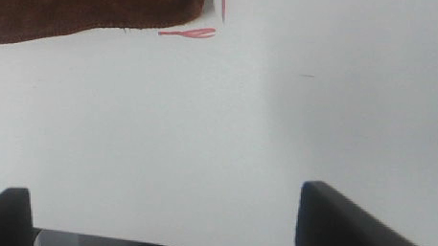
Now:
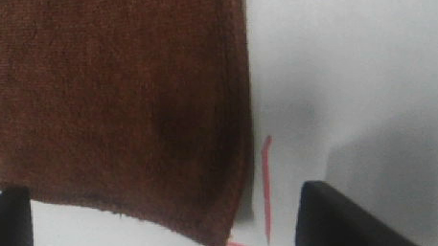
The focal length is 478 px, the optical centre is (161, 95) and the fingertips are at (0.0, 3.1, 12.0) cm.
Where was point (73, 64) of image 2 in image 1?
out of view
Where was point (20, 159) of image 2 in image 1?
[46, 12]
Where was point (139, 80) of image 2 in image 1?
out of view
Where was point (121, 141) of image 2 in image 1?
out of view
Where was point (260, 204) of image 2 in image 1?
out of view
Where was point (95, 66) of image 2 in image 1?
out of view
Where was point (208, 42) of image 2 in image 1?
out of view
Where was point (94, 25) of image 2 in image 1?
out of view
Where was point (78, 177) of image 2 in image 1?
[93, 12]
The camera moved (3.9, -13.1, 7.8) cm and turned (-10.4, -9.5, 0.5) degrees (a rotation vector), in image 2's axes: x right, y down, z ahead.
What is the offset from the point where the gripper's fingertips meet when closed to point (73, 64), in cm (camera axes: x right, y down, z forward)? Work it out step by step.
In image 1: out of view, so can't triangulate
Estimated depth: about 17.8 cm
Right of the camera = (x - centre x) * depth / focal length = (73 - 161) * 17.8 / 478 = -3.3 cm
Down from the camera = (y - centre y) * depth / focal length = (64 - 95) * 17.8 / 478 = -1.2 cm
From the fingertips = (right, down, depth) - fingertips = (-3.3, -1.2, 17.8) - (0.0, 3.1, 12.0) = (-3.3, -4.3, 5.8) cm
Between the fingers? no
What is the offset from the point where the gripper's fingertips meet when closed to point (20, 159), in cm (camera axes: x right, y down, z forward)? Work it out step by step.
In image 1: (46, 12)
Lens distortion: small
Corrected for the turn = (46, 12) rotated by (10.4, 9.5, -0.5) degrees = (123, -77)
Shift in y = -77 - 159 = -236 px
Pixels from centre = -77 - 95 = -172 px
Depth = (focal length * move down - pixels from centre * move ahead) / shift = (478 * (-13.1) - (-172) * 7.8) / (-236) = (-6261.8 - (-1341.6)) / (-236) = -4920.2 / (-236) = 20.8 cm
Right of the camera = (x - centre x) * depth / focal length = (20 - 161) * 20.8 / 478 = -6.1 cm
Down from the camera = (y - centre y) * depth / focal length = (159 - 95) * 20.8 / 478 = 2.8 cm
From the fingertips = (right, down, depth) - fingertips = (-6.1, 2.8, 20.8) - (0.0, 3.1, 12.0) = (-6.1, -0.3, 8.8) cm
Between the fingers? no
